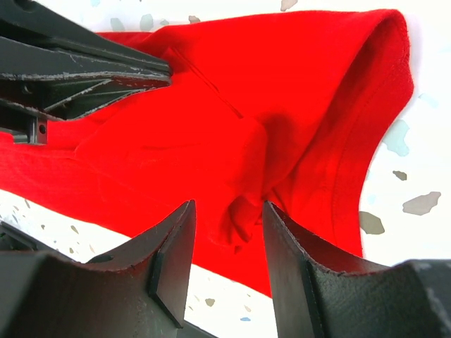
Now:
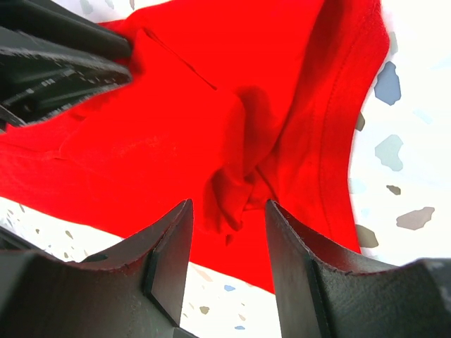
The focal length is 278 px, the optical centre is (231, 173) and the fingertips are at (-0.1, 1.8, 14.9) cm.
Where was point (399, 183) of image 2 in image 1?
[405, 169]
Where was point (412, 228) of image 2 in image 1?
[418, 213]
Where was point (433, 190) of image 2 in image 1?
[440, 175]
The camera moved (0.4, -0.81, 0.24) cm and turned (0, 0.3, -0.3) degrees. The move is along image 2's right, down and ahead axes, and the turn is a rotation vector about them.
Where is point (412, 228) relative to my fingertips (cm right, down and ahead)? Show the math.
In image 1: (418, 213)
Lens distortion: small
Without the rotation = (418, 213) rotated by (0, -0.3, 0.3) degrees = (416, 214)
Disparity in y = 214 - 228 = -14 px
Pixels from centre = 214 - 173 = 41 px
Depth = (focal length * move down - pixels from centre * move ahead) / disparity = (278 * (-0.81) - 41 * 0.24) / (-14) = (-225.18 - 9.84) / (-14) = -235.02 / (-14) = 16.8 cm
Right of the camera ≈ 11.1 cm
Down from the camera ≈ 3.4 cm
From the fingertips = (right, down, depth) - fingertips = (11.1, 3.4, 16.8) - (-0.1, 1.8, 14.9) = (11.2, 1.6, 1.9) cm
Is that point where the fingertips would close? no
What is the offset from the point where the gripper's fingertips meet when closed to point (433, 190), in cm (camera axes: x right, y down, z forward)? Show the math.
In image 1: (440, 175)
Lens distortion: small
Without the rotation = (440, 175) rotated by (0, -0.3, 0.3) degrees = (438, 176)
Disparity in y = 176 - 190 = -14 px
Pixels from centre = 176 - 173 = 3 px
Depth = (focal length * move down - pixels from centre * move ahead) / disparity = (278 * (-0.81) - 3 * 0.24) / (-14) = (-225.18 - 0.72) / (-14) = -225.9 / (-14) = 16.1 cm
Right of the camera ≈ 11.9 cm
Down from the camera ≈ 1.0 cm
From the fingertips = (right, down, depth) - fingertips = (11.9, 1.0, 16.1) - (-0.1, 1.8, 14.9) = (12.0, -0.8, 1.2) cm
Is that point where the fingertips would close? no
